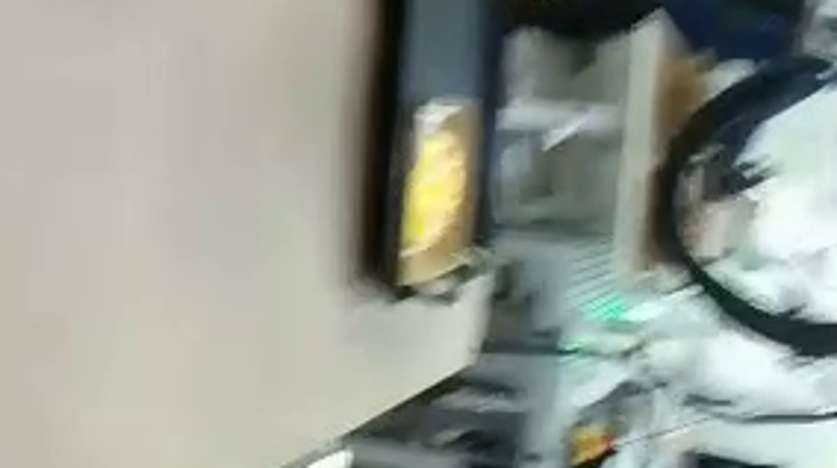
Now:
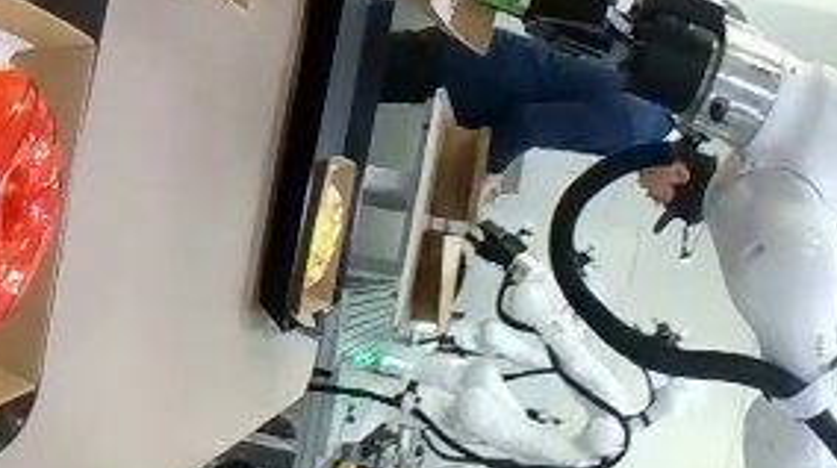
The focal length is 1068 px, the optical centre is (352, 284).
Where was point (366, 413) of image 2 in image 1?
[597, 373]
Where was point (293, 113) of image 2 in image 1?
[375, 60]
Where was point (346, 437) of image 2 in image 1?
[578, 399]
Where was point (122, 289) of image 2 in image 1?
[108, 277]
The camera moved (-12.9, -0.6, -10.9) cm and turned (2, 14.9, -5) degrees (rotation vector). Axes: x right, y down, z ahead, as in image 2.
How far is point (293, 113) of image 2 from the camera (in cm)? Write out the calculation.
Match in image 1: (375, 60)
Lens distortion: small
Without the rotation = (375, 60) rotated by (-2, -14.9, 5) degrees = (112, 84)
Parallax in x = 112 - 293 = -181 px
Pixels from centre = 112 - 352 = -240 px
Depth = (focal length * move right - pixels from centre * move ahead) / parallax = (1068 * (-12.9) - (-240) * (-10.9)) / (-181) = (-13777.2 - 2616) / (-181) = -16393.2 / (-181) = 90.6 cm
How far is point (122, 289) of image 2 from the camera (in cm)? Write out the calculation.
Match in image 1: (108, 277)
Lens distortion: small
Without the rotation = (108, 277) rotated by (-2, -14.9, 5) degrees = (-210, 279)
Parallax in x = -210 - 122 = -332 px
Pixels from centre = -210 - 352 = -562 px
Depth = (focal length * move right - pixels from centre * move ahead) / parallax = (1068 * (-12.9) - (-562) * (-10.9)) / (-332) = (-13777.2 - 6125.8) / (-332) = -19903 / (-332) = 59.9 cm
